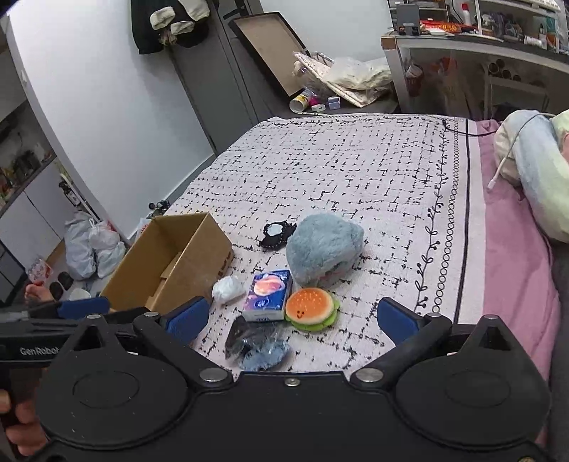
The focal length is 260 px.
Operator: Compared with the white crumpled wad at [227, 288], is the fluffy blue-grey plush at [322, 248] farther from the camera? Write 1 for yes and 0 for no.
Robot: 0
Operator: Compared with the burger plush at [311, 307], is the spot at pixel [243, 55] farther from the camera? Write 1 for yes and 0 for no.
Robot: 1
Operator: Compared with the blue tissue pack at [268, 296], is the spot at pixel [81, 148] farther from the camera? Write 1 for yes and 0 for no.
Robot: 1
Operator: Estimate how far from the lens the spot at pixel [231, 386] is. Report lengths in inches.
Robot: 2.1 in
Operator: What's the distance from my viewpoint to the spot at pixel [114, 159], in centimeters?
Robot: 118.3 cm
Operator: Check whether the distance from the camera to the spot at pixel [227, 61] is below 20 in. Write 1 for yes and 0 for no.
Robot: 0
